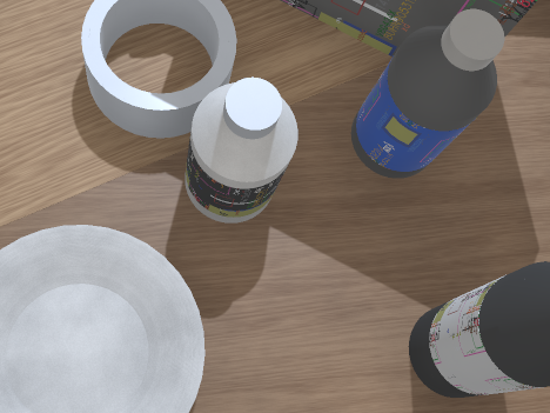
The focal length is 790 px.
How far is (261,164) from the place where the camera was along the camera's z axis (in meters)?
0.43

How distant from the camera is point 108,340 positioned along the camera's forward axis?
48.6cm

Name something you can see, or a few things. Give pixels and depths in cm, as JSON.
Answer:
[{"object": "plate", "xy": [72, 357], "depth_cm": 48.0}]

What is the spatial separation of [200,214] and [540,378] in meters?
0.24

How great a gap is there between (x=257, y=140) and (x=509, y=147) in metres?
0.23

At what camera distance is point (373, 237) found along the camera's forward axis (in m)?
0.54

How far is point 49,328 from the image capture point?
483 millimetres

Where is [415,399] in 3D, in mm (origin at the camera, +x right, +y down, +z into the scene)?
(90, 123, 509)

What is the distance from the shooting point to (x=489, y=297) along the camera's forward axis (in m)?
0.41

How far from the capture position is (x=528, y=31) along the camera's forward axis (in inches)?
23.66

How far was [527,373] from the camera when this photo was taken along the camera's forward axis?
1.260 feet

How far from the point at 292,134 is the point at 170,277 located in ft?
0.39

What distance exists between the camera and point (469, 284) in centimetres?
53.7

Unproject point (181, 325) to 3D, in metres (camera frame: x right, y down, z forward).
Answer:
(-0.058, 0.073, 0.484)
